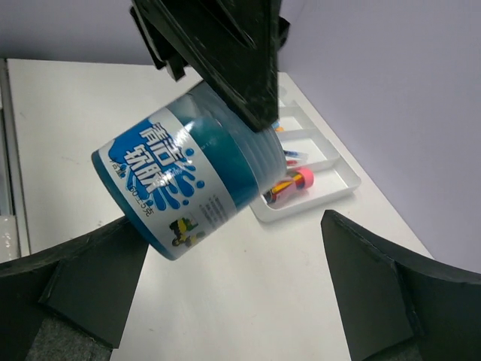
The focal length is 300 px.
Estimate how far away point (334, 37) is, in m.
0.754
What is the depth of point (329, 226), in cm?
13.8
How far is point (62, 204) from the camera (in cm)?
41.7
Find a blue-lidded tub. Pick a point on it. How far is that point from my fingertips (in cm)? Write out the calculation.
Where the fingertips would meet: at (235, 216), depth ≈ 14.9 cm
Blue-lidded tub: at (186, 168), depth ≈ 11.7 cm
Ahead = object depth − fingertip depth = 11.7 − 14.9 = -3.2 cm
Right of the fingertips ≈ -1.8 cm
Down from the fingertips ≈ -2.3 cm
Distance = √(ahead² + right² + down²) = √((-3.2)² + (-1.8)² + (-2.3)²) = 4.3 cm
